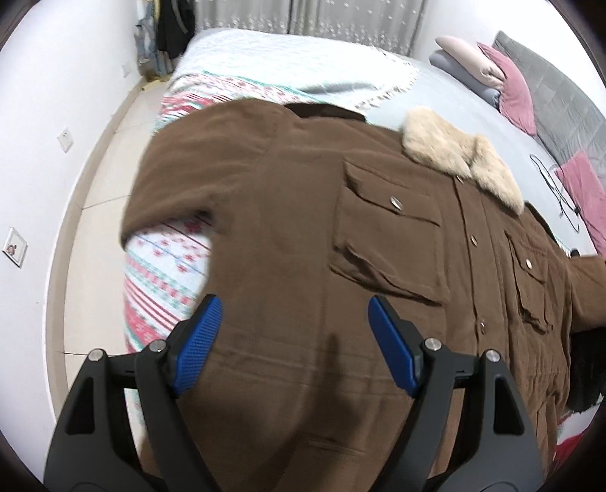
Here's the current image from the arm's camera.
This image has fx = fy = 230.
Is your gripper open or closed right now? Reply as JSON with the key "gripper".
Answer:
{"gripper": "open"}
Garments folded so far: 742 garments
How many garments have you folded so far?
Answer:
I have folded 742 garments so far.
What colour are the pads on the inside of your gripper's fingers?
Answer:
The pads on my gripper's fingers are blue.
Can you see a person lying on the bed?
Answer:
No, nobody is there.
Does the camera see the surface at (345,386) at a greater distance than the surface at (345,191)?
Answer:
No.
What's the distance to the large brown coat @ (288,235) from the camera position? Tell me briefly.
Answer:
It's 17.8 cm away.
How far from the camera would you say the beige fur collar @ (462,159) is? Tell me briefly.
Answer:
The depth is 26.0 cm.
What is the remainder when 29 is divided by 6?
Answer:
The remainder when 29 is divided by 6 is 5.
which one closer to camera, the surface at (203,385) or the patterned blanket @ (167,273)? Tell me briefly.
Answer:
The surface at (203,385) is in front.
